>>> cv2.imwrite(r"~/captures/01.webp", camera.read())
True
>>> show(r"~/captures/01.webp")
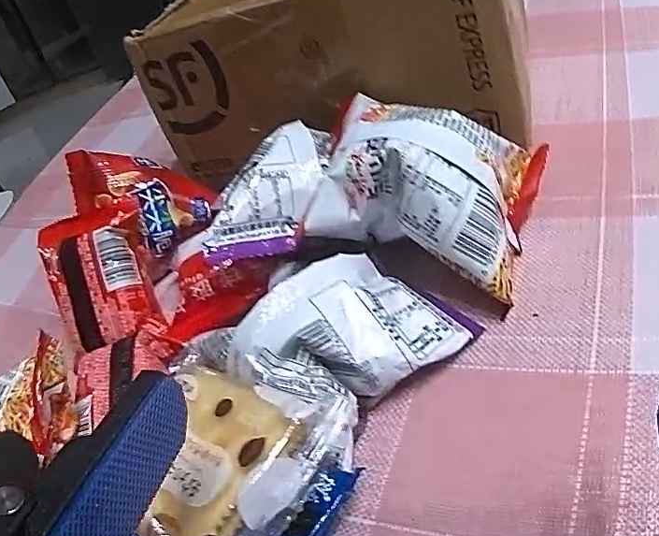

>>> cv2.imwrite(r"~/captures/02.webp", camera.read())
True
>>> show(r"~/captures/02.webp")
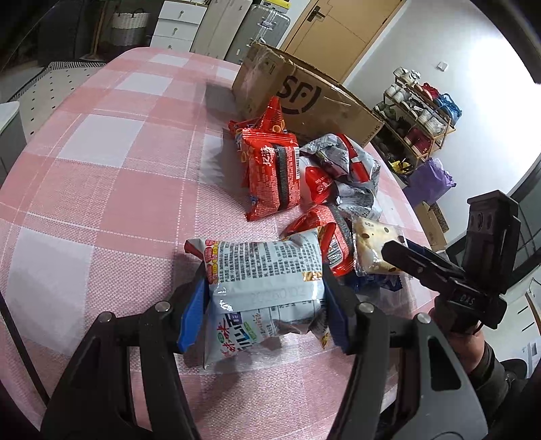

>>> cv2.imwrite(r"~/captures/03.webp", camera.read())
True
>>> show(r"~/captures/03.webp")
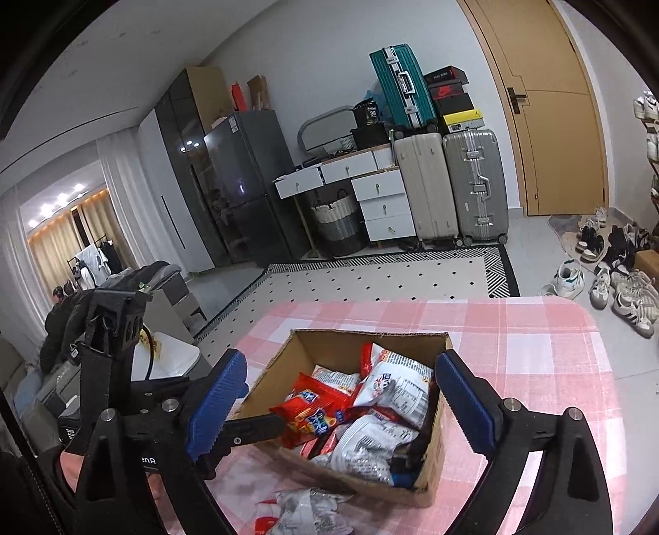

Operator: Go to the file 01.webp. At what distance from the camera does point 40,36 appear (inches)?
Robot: 96.2 inches.
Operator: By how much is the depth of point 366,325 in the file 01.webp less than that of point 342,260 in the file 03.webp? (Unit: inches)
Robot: 70.1 inches.
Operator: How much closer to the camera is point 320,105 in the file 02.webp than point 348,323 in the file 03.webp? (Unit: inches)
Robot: 9.9 inches.
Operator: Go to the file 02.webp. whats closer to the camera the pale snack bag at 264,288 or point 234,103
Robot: The pale snack bag at 264,288.
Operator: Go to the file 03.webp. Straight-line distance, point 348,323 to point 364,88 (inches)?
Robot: 79.4 inches.
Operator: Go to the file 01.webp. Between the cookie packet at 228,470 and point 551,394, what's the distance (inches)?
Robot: 4.1 inches.
